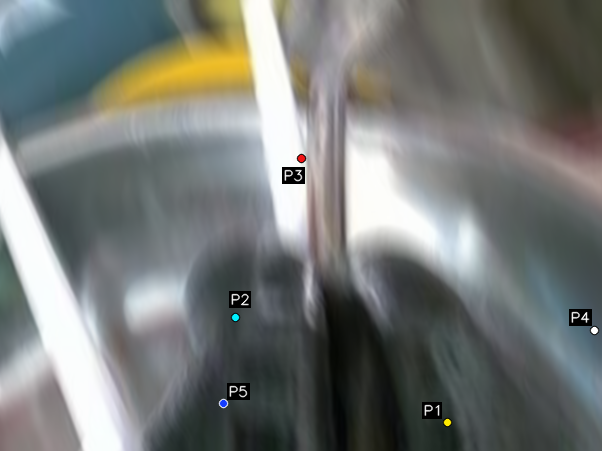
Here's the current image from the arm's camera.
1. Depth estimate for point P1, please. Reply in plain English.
Its depth is about 66 millimetres.
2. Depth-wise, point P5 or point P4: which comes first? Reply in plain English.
Going with point P5.
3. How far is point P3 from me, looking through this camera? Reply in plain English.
132 millimetres from the camera.
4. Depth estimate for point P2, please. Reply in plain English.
Somewhere near 80 millimetres.
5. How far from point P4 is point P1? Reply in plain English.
I get 63 millimetres.
